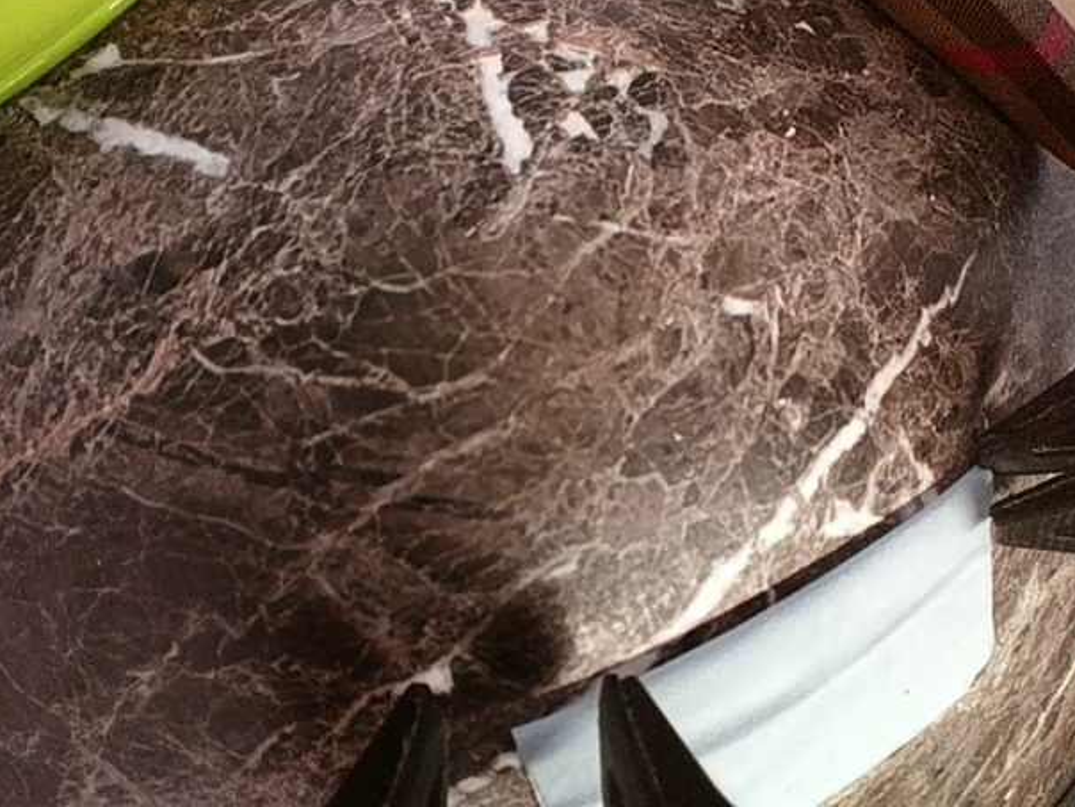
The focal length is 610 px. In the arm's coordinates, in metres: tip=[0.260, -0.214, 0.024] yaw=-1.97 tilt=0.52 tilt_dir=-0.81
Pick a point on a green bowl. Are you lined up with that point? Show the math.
Green bowl: at (52, 0)
Spot straight below the gripper: (507, 675)
Offset right in the image ≈ -0.097 m
Offset up in the image ≈ 0.135 m
Image right, in the arm's axes = (cos(yaw), sin(yaw)) = (cos(-1.97), sin(-1.97)) = (-0.389, -0.921)
Image up, in the arm's axes = (-sin(yaw), cos(yaw)) = (0.921, -0.389)
Move = offset right · image right + offset up · image up = -0.097 · (-0.389, -0.921) + 0.135 · (0.921, -0.389) = (0.162, 0.037) m
New position = tip + move = (0.260, -0.214) + (0.162, 0.037) = (0.422, -0.177) m
Length of the move = √(0.162² + 0.037²) = 0.166 m
Lined up (within 0.02 m)? 0.166 ≥ 0.02, so no
